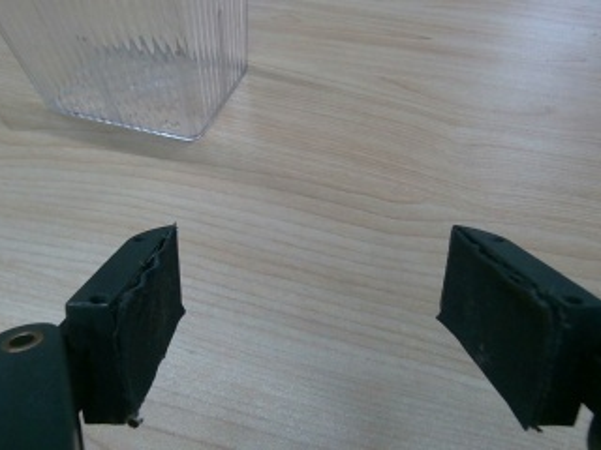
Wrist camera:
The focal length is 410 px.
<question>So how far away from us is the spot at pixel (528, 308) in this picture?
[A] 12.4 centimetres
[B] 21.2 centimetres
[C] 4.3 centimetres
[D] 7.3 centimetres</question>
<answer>[D]</answer>
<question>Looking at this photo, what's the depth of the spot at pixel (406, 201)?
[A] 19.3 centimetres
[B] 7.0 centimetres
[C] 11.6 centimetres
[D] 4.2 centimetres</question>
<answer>[A]</answer>
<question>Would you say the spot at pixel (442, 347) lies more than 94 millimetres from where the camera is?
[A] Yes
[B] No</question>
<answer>[A]</answer>
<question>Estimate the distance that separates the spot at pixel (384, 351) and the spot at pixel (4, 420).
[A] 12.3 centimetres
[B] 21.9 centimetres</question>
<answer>[A]</answer>
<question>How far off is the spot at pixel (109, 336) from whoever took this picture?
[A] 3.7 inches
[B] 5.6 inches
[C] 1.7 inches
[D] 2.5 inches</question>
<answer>[D]</answer>
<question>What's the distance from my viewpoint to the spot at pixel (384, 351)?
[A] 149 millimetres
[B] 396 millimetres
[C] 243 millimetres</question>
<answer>[A]</answer>
